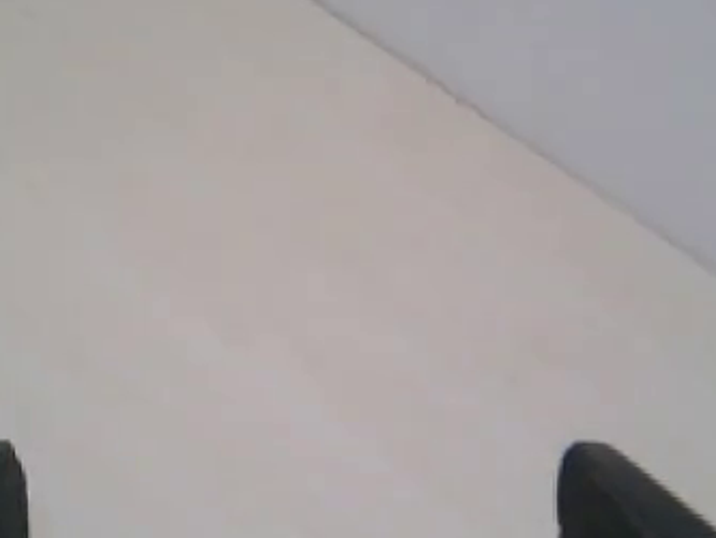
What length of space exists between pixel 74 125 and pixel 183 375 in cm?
11.8

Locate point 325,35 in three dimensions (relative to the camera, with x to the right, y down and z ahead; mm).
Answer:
(-15, -108, 487)

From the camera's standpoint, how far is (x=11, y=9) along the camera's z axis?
451 millimetres

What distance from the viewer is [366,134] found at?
471 mm

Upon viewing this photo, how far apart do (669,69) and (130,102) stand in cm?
21.9

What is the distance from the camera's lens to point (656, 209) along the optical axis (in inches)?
19.04

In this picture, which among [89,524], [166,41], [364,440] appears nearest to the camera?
[89,524]

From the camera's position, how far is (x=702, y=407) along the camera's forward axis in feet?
1.501

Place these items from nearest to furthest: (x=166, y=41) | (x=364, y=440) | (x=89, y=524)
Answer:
(x=89, y=524) → (x=364, y=440) → (x=166, y=41)

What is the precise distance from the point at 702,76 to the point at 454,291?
5.04 inches

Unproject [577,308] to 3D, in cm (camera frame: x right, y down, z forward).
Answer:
(9.3, 1.7, 46.2)

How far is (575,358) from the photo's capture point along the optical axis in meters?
0.452

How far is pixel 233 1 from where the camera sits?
481 mm

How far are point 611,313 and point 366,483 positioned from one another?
5.32 inches

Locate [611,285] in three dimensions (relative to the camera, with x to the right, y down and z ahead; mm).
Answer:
(110, 7, 471)

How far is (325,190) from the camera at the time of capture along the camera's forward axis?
0.454 metres

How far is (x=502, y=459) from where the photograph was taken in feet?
1.397

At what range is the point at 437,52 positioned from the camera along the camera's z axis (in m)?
0.478

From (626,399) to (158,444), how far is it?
19.4 centimetres

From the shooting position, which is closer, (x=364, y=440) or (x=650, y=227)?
(x=364, y=440)

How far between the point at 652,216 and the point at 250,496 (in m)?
0.223

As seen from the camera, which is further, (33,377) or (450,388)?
(450,388)

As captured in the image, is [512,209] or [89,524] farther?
[512,209]
